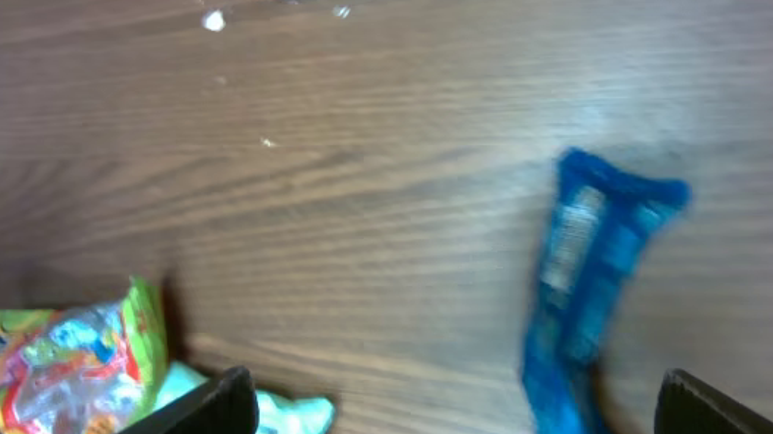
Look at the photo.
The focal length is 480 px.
<question>To close the gap between the blue wrapper @ (x=615, y=206) and the packet @ (x=292, y=420) by moving only the blue wrapper @ (x=615, y=206), which way should the arm slide it in the image, left or right?
Options: left | right</question>
<answer>left</answer>
<question>Were the packet @ (x=292, y=420) moved across to the gripper's other side, would it appear right of the gripper in the image?
Options: no | yes</question>
<answer>yes</answer>
<question>From the camera's view, does the blue wrapper @ (x=615, y=206) add to the count of things on the gripper's left side?
Options: no | yes</question>
<answer>no</answer>
<question>In a Cartesian frame with y pointing up over the image, would subtracting the y of the packet @ (x=292, y=420) from the y of the blue wrapper @ (x=615, y=206) give a positive or negative number?
Options: negative | positive</question>
<answer>positive</answer>
